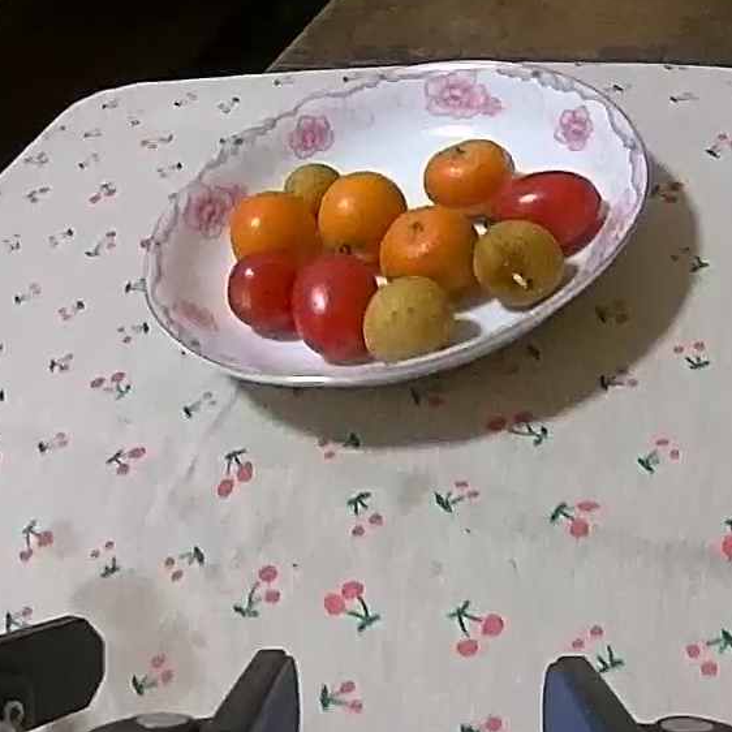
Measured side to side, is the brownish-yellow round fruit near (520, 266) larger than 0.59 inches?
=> yep
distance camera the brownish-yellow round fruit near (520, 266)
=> approx. 12.1 inches
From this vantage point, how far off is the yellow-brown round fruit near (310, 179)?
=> approx. 14.7 inches
